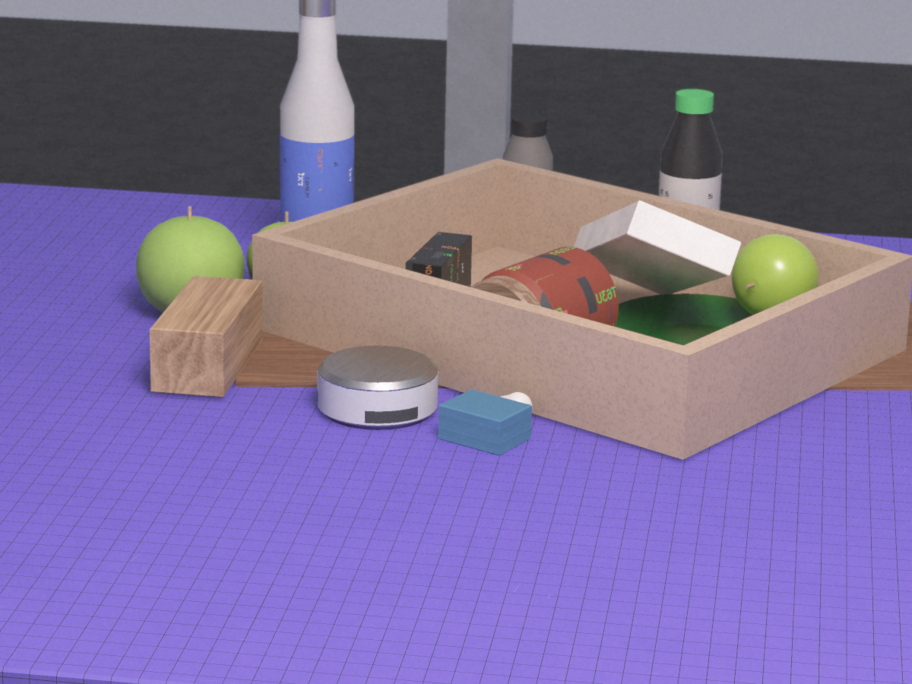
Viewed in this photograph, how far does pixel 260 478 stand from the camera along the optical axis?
1699 mm

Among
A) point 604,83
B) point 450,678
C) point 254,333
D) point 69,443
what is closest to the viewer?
point 450,678

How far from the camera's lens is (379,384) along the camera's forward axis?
177.3 cm

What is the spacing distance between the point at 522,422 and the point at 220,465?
209 millimetres

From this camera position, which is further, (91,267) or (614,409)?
(91,267)

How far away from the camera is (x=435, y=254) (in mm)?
1932

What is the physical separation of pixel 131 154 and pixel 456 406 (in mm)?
3792

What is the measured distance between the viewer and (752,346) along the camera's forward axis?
1776mm

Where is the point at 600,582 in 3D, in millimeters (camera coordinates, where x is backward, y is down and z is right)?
(-1556, 146, 88)

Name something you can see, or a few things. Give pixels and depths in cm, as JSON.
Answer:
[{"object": "bottle", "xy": [316, 121], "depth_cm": 205.7}, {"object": "box", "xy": [658, 248], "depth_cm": 186.3}]

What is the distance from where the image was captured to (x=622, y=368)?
175.3 cm

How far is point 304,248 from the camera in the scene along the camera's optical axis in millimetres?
1921

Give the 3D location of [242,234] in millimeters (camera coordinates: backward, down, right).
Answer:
(-2212, -93, -184)

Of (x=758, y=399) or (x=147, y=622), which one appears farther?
(x=758, y=399)

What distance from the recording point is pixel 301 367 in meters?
1.894

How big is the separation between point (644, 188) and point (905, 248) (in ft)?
10.152

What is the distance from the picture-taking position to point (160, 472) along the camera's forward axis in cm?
170.5

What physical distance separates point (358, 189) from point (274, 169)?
0.752 feet
